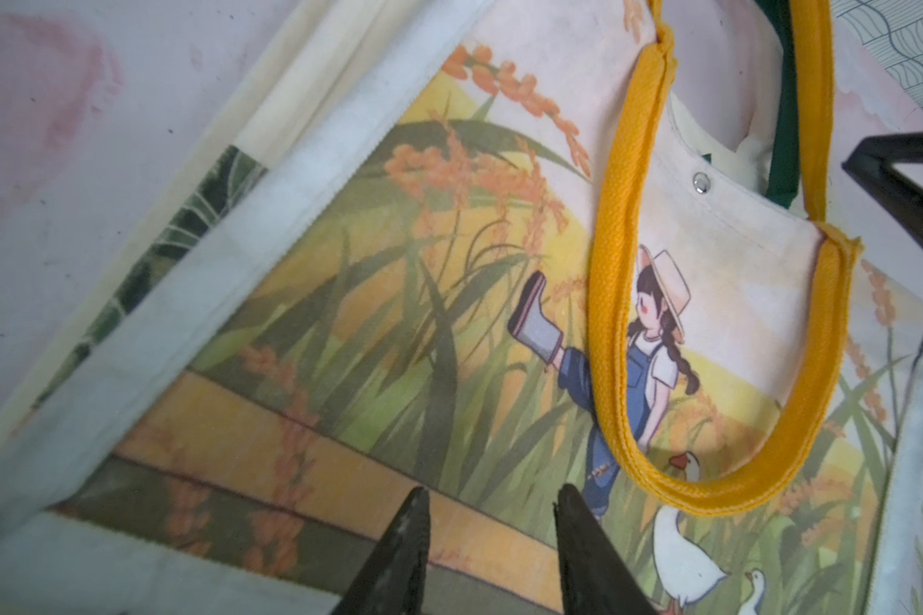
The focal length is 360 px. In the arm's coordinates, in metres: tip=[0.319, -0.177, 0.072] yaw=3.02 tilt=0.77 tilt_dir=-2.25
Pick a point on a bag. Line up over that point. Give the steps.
Bag: pixel (397, 364)
Where the gripper would land: (450, 474)
Offset right in the image ≈ -0.021 m
Offset up in the image ≈ 0.035 m
Image right, in the arm's axes = (cos(yaw), sin(yaw)) = (cos(3.02), sin(3.02)) = (-0.993, 0.121)
Image up, in the arm's axes = (-sin(yaw), cos(yaw)) = (-0.121, -0.993)
Move = offset right × image right + offset up × image up = -0.021 × (-0.993, 0.121) + 0.035 × (-0.121, -0.993) = (0.017, -0.037) m
New position = tip + move = (0.319, -0.177) + (0.017, -0.037) = (0.336, -0.214) m
Distance to move = √(0.017² + (-0.037)²) = 0.041 m
Lined up before moving (within 0.02 m)? 0.041 ≥ 0.02, so no
